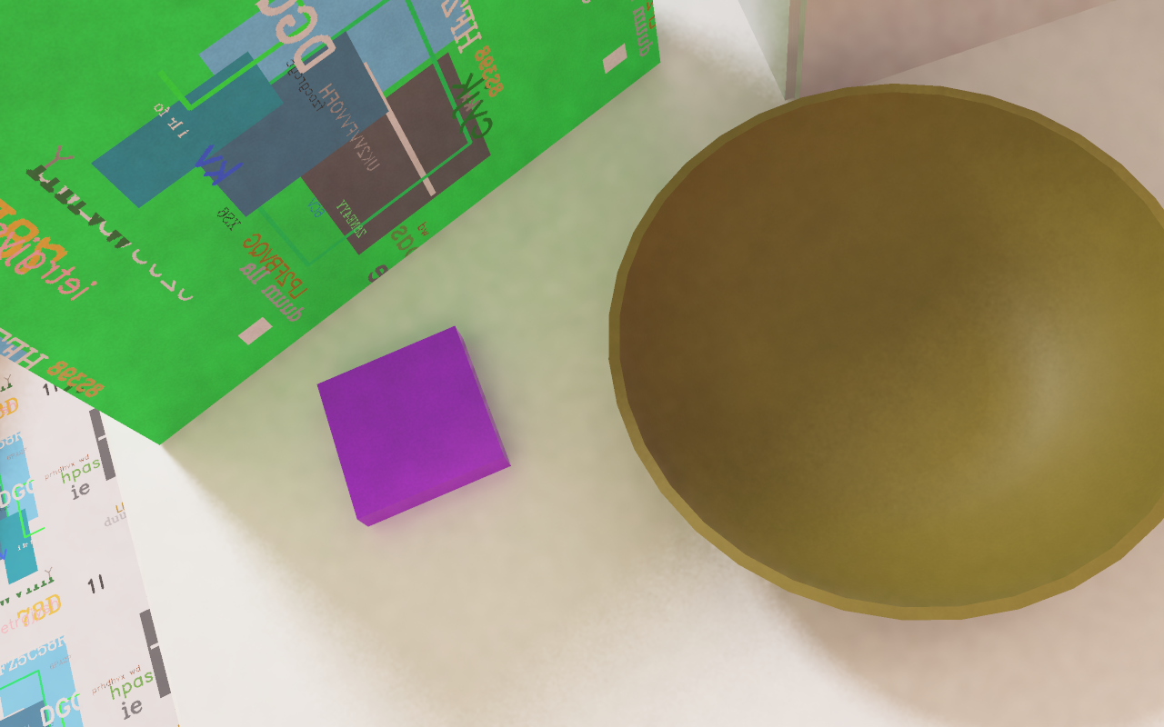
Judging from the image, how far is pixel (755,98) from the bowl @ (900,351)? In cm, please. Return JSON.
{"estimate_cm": 10.5}

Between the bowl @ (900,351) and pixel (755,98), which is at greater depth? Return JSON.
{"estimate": "pixel (755,98)"}

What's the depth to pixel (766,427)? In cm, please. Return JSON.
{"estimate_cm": 29.5}

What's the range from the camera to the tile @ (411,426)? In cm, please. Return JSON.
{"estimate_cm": 30.7}

